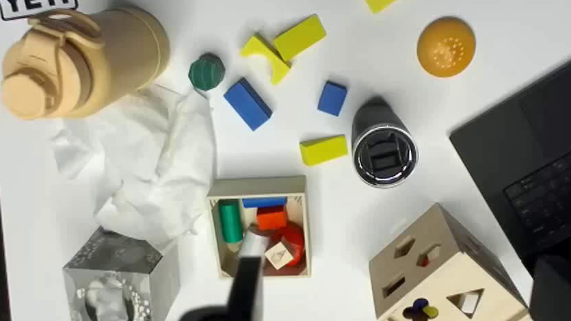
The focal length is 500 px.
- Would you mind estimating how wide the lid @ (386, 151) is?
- I'd say 6.8 centimetres.
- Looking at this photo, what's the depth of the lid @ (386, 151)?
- About 55.4 centimetres from the camera.
